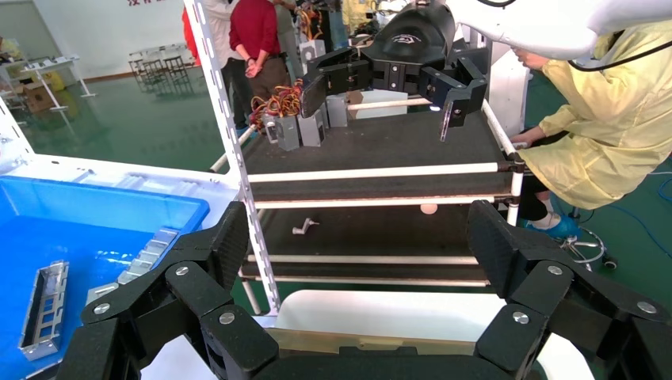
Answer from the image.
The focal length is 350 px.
Prompt: What's the depth to the point at (184, 222)?
Response: 0.53 meters

Prompt: In three-dimensional space, how far apart are the point at (102, 264) and the point at (412, 245)?
Response: 1.14 meters

Prompt: Please identify which of the point at (228, 51) and the point at (412, 245) is nearest the camera.
Response: the point at (412, 245)

